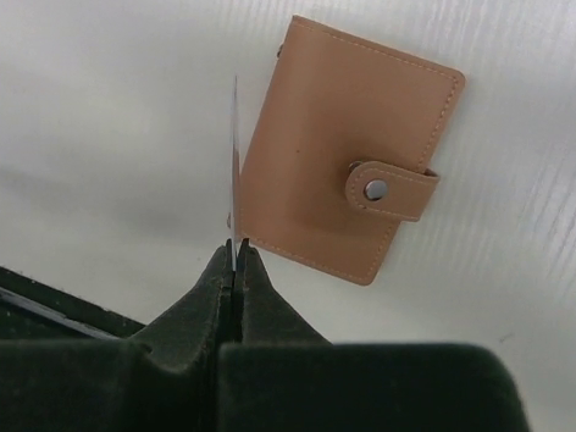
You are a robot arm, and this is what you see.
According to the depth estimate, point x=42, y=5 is 25 cm from the camera.
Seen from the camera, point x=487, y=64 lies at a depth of 20 cm.
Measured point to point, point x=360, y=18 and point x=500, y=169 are 9 cm apart.
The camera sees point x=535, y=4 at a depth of 19 cm.
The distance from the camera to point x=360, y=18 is 21 cm.
